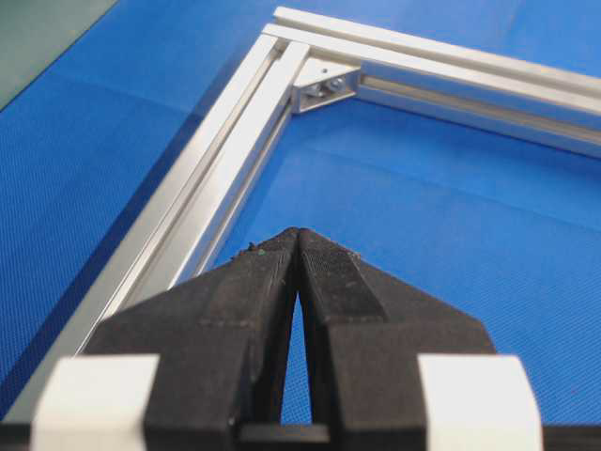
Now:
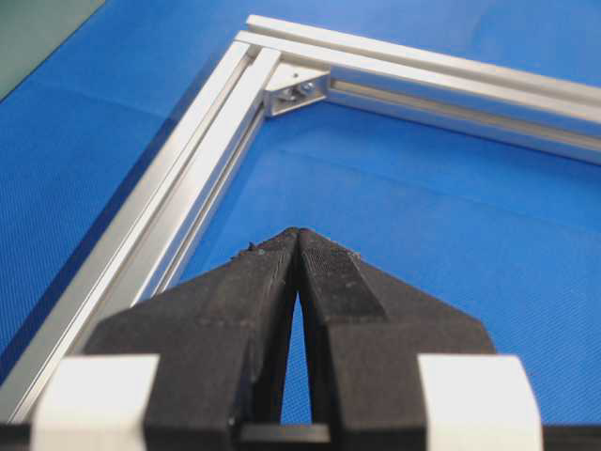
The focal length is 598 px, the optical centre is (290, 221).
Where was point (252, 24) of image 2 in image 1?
[280, 17]
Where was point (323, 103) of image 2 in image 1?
[353, 100]
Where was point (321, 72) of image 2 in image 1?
[352, 68]
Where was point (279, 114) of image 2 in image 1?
[307, 110]
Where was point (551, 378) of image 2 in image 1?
[591, 393]
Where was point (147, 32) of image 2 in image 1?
[170, 24]
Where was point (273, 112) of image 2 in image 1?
[301, 108]
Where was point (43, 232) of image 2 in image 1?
[64, 230]
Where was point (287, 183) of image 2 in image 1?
[315, 183]
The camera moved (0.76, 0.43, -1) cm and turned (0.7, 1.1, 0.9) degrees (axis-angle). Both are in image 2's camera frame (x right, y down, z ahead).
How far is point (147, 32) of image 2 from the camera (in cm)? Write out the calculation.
In image 1: (170, 24)
Lens distortion: small
With the camera's turn undone = (170, 24) rotated by (-0.7, -1.1, -0.9) degrees = (155, 33)
Parallax in x = 155 − 147 = 8 px, too small to triangulate
Depth ≈ 39.2 cm
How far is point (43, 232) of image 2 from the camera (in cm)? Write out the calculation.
In image 1: (64, 230)
Lens distortion: small
With the camera's turn undone = (64, 230) rotated by (-0.7, -1.1, -0.9) degrees = (51, 241)
Parallax in y = 241 − 232 = 9 px, too small to triangulate
Depth ≈ 28.6 cm
